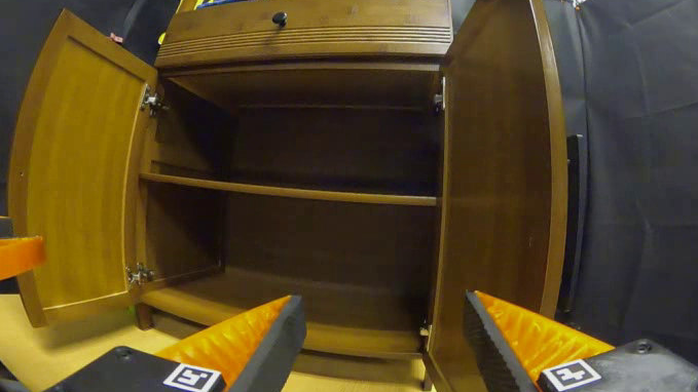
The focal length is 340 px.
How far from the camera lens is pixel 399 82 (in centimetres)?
52.8

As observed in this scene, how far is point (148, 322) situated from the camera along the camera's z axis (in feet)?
1.886

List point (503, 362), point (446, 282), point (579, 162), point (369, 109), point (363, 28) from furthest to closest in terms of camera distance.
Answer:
point (369, 109) > point (363, 28) > point (446, 282) > point (579, 162) > point (503, 362)

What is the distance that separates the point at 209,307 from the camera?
0.585 metres

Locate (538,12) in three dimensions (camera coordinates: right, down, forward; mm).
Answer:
(124, -134, 158)

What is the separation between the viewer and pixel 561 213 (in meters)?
0.152

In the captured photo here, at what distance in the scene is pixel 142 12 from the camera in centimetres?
99.2

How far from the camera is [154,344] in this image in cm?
52.6

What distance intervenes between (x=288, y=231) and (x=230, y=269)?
20.9 cm

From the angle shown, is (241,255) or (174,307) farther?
(241,255)

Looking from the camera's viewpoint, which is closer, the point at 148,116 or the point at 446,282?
the point at 446,282

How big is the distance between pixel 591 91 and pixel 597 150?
10.68 inches

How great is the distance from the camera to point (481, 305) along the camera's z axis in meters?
0.127

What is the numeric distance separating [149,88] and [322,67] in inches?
13.57

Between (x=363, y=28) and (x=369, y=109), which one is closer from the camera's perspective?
(x=363, y=28)

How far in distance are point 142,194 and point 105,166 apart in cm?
11.0

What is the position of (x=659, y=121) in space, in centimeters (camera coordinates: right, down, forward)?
(91.5, -20.6, 62.5)

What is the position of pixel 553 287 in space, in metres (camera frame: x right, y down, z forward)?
(0.109, 0.062, 0.149)

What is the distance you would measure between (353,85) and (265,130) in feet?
1.155

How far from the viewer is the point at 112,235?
0.475m

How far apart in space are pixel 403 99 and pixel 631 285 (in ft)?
3.050

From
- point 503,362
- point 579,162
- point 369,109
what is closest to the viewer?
point 503,362

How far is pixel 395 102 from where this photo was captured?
0.662 meters
